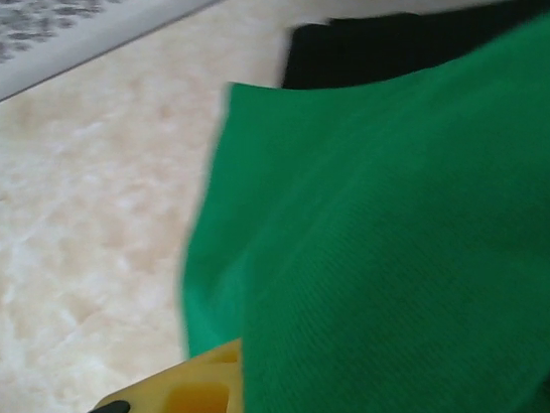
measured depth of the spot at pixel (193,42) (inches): 14.2
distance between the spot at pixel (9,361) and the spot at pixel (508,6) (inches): 20.5
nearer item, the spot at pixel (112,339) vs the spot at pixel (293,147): spot at pixel (293,147)
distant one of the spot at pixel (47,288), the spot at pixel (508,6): spot at pixel (47,288)
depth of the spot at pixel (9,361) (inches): 16.2
